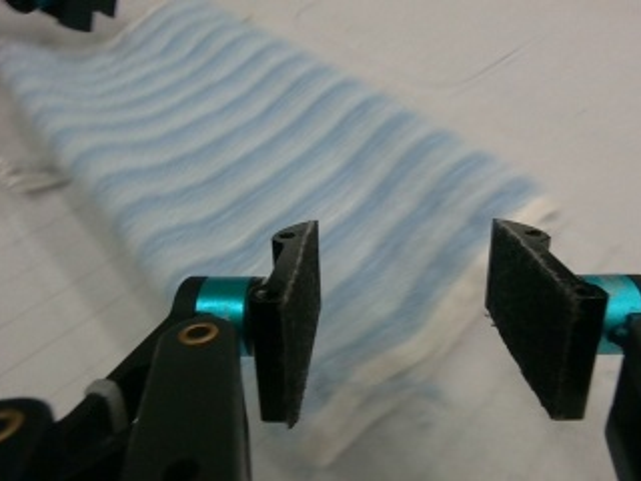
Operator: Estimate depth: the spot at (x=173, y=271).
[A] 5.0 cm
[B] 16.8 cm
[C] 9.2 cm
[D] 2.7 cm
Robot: [B] 16.8 cm
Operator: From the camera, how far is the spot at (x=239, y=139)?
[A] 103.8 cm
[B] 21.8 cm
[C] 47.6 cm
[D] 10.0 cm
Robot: [B] 21.8 cm
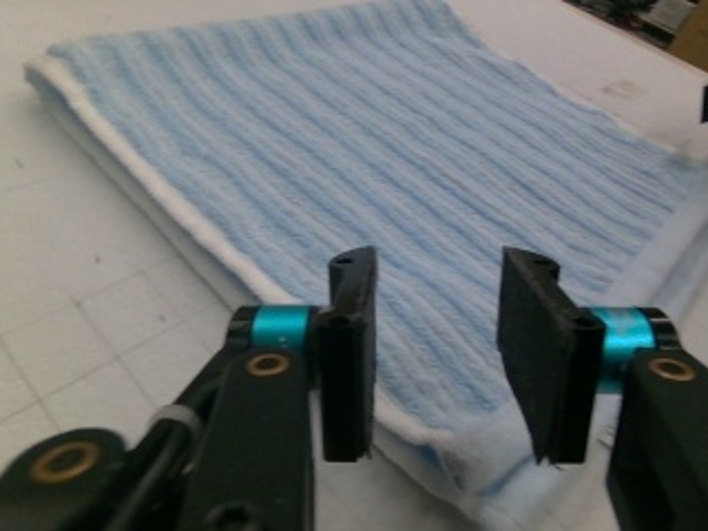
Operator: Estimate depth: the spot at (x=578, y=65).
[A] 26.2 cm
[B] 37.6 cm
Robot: [B] 37.6 cm
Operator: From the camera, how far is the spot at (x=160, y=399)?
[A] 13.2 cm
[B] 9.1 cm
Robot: [A] 13.2 cm
